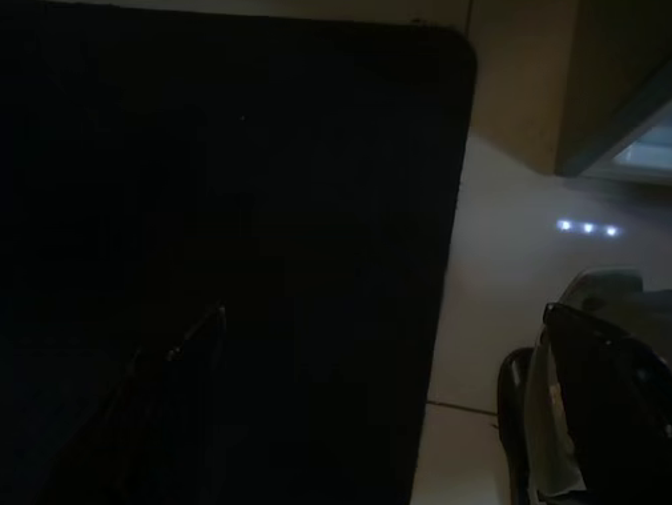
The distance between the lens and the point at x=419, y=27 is 23.0 inches.
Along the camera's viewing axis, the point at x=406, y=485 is 21.2 inches out.
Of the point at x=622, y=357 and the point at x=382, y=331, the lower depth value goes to the point at x=622, y=357.
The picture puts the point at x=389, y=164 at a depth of 22.7 inches.
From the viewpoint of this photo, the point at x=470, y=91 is 22.4 inches away.
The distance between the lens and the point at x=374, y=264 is 22.4 inches.
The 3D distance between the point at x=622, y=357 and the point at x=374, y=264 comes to 19.2 inches.
